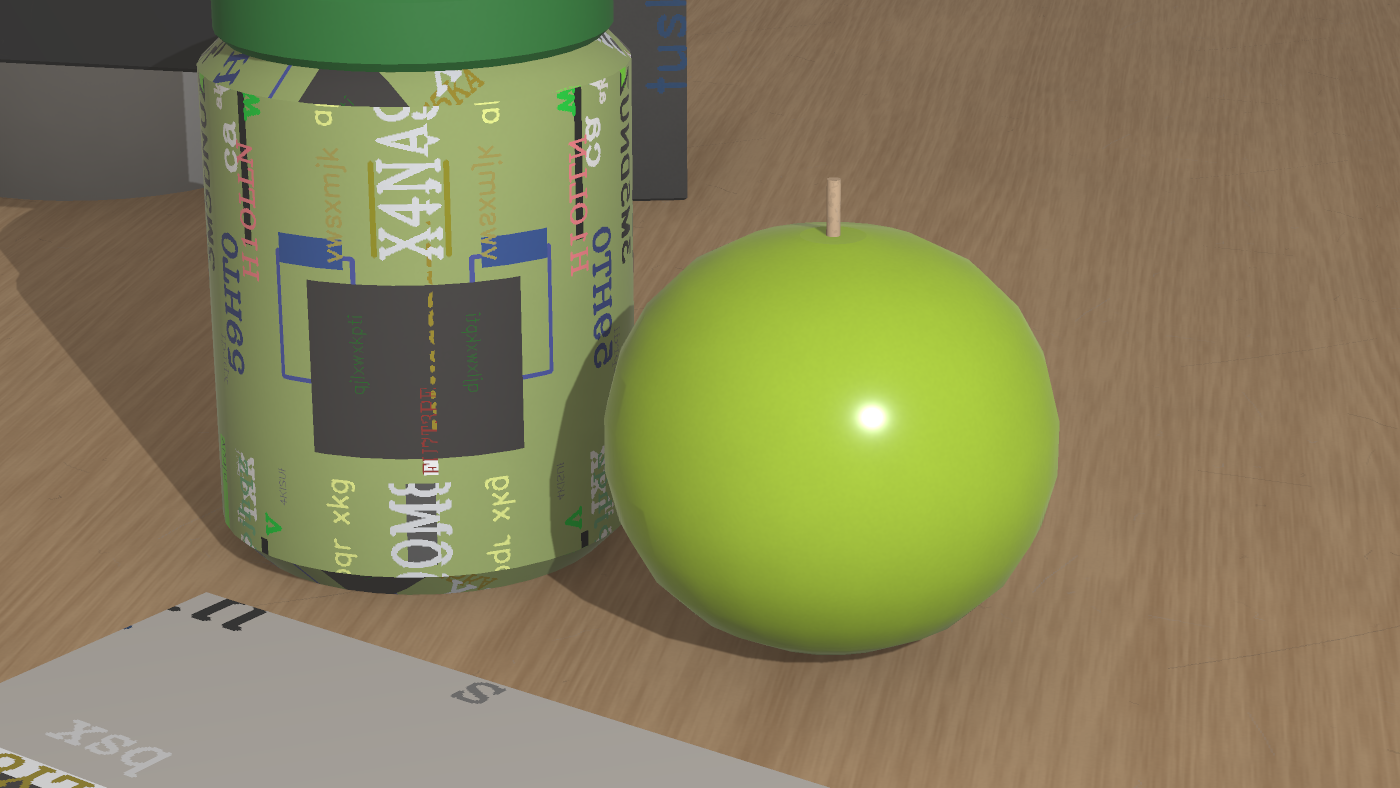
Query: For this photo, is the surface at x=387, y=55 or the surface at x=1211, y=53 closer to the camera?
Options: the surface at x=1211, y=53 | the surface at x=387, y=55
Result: the surface at x=387, y=55
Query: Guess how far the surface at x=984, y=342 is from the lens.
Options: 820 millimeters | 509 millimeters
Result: 509 millimeters
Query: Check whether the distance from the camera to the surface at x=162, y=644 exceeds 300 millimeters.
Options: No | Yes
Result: Yes
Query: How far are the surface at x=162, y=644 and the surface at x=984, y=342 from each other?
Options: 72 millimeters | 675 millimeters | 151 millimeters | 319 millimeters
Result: 151 millimeters
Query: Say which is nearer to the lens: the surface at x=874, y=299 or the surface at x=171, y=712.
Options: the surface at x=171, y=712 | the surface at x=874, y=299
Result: the surface at x=171, y=712
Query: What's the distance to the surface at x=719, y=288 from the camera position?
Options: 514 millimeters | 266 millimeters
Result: 514 millimeters
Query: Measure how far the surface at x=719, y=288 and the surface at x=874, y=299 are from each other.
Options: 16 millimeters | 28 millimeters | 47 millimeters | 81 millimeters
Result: 28 millimeters
